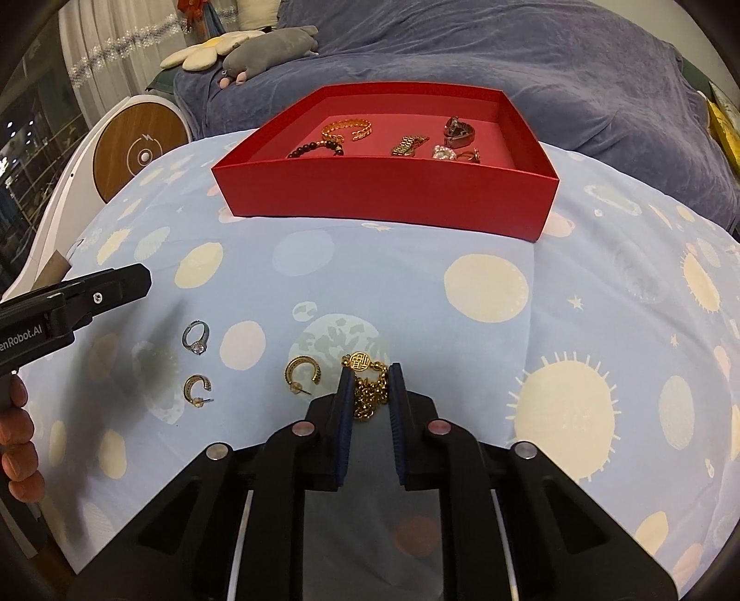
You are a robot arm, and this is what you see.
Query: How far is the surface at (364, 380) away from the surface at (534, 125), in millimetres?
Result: About 758 mm apart.
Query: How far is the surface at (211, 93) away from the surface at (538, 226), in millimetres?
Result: About 1257 mm apart.
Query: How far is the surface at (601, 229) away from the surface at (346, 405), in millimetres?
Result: About 219 mm apart.
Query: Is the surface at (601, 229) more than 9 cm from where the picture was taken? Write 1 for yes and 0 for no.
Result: 1
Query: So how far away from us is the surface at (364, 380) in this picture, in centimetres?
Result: About 12.5 cm from the camera.
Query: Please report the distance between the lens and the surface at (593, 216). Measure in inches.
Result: Around 6.7 in.
